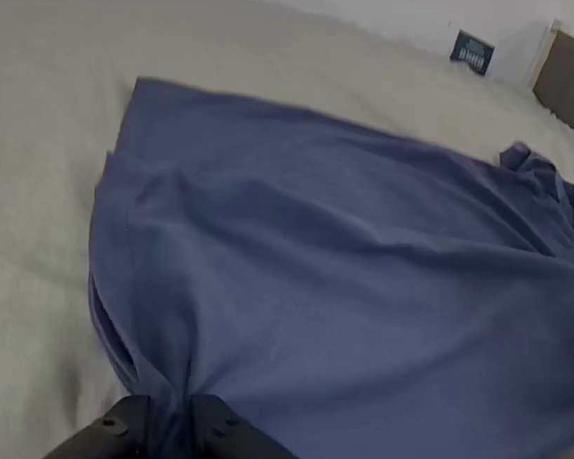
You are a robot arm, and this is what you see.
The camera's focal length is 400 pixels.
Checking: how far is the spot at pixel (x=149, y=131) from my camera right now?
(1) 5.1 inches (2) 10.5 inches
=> (2)
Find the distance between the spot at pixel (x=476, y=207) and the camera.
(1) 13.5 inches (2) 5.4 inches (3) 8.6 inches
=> (1)
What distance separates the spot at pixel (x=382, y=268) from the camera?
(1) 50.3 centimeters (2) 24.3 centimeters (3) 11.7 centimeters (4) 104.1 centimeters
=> (2)
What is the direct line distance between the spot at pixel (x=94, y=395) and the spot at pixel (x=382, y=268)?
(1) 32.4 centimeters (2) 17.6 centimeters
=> (2)
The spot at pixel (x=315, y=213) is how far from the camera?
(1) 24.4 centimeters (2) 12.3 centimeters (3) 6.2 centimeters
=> (1)
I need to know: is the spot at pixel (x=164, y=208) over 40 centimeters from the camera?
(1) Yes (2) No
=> (2)
